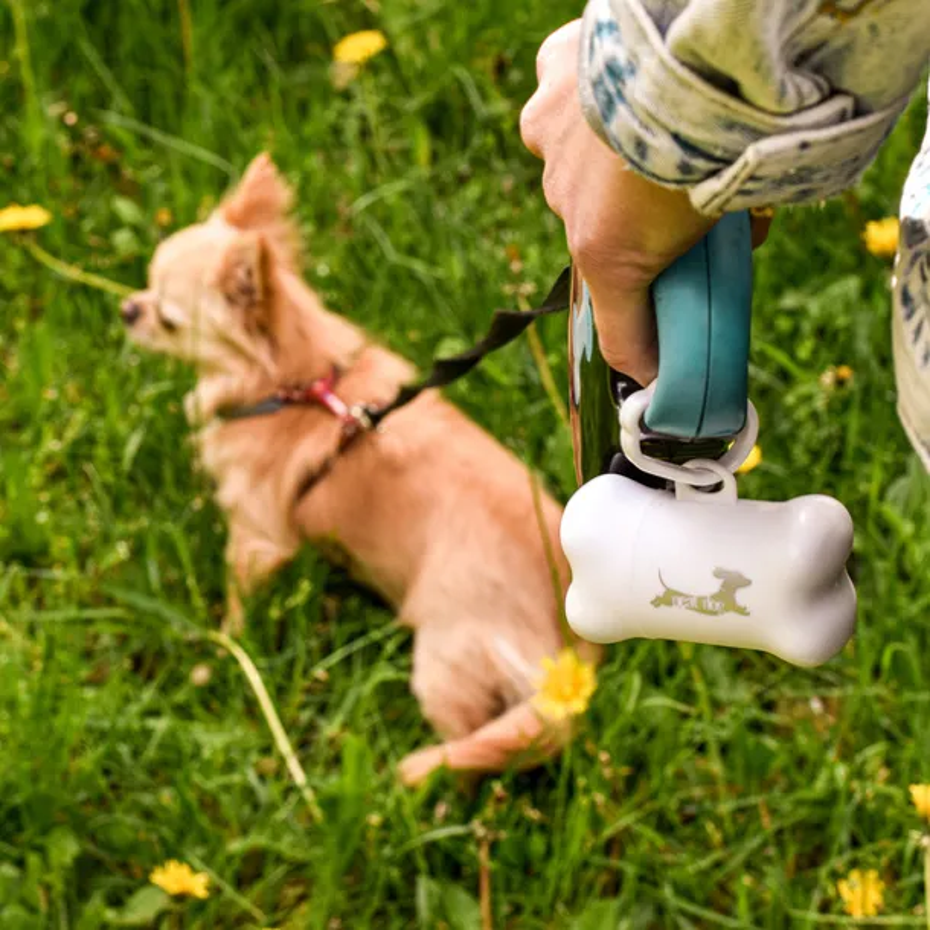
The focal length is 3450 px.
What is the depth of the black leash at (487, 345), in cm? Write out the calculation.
Edges: (368, 418), (570, 284)
True span ≈ 8.1 cm
Span in pixels = √((570 - 368)² + (418 - 284)²) = 242 px
Distance from the camera = focal length · true span / span in pixels = 3450 · 8.1 / 242 = 115.5 cm
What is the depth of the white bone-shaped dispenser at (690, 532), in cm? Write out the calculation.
Edges: (560, 525), (853, 525)
True span ≈ 8.3 cm
Span in pixels = 853 - 560 = 293 px
Distance from the camera = focal length · true span / span in pixels = 3450 · 8.3 / 293 = 97.7 cm
